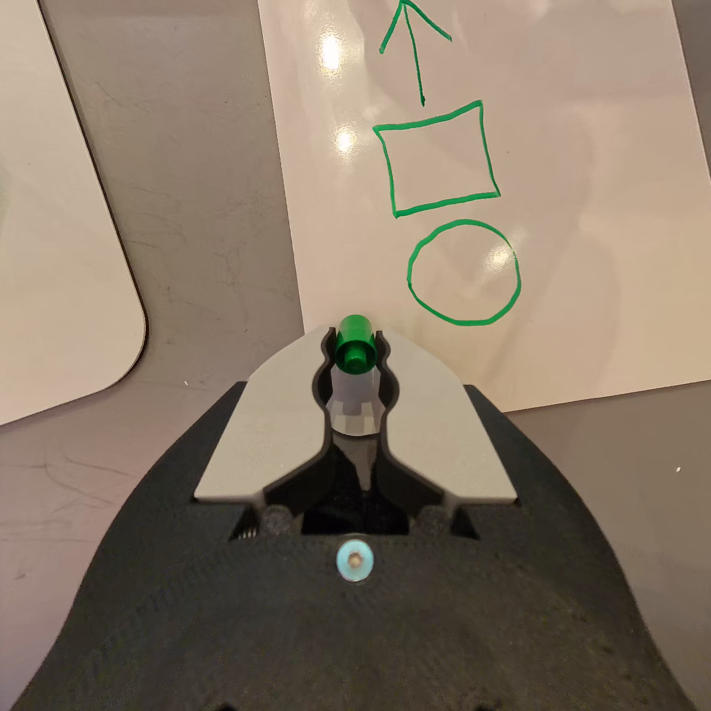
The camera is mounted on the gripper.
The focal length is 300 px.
Input: Estimate how far the spot at <596, 191> lies from the spot at <562, 484> in the physical scene. (in inches) Answer in JSON.
Output: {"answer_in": 6.7}
Input: Estimate how far the spot at <530, 293> lies from the spot at <23, 344> in the physical scene. (in inches) Answer in JSON.
Output: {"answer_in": 9.6}
Input: Estimate how far the spot at <320, 305> lies from the spot at <635, 301> in the physical scene. (in inches) Answer in JSON.
Output: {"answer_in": 6.5}
Input: farther from camera: the spot at <596, 191> or the spot at <23, 344>? Answer in JSON.
Output: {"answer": "spot at <596, 191>"}
